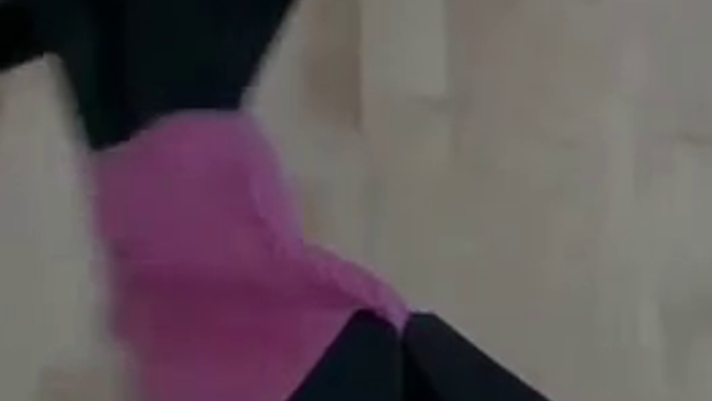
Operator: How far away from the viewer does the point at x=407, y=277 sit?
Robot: It's about 380 mm away.
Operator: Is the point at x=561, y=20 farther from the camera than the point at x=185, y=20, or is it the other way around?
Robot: The point at x=561, y=20 sits farther back.
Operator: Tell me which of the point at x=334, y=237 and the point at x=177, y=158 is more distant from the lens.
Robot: It's the point at x=334, y=237.
